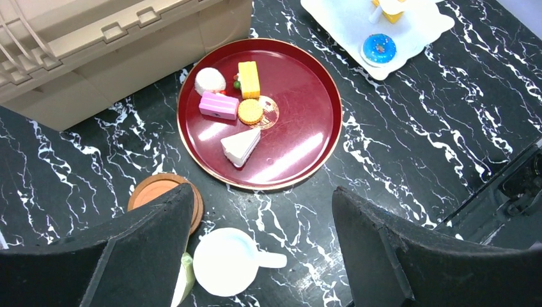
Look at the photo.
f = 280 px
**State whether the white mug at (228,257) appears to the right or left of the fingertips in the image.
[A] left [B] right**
A

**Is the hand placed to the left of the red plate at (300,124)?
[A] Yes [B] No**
A

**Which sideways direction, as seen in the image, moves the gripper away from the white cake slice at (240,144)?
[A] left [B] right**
B

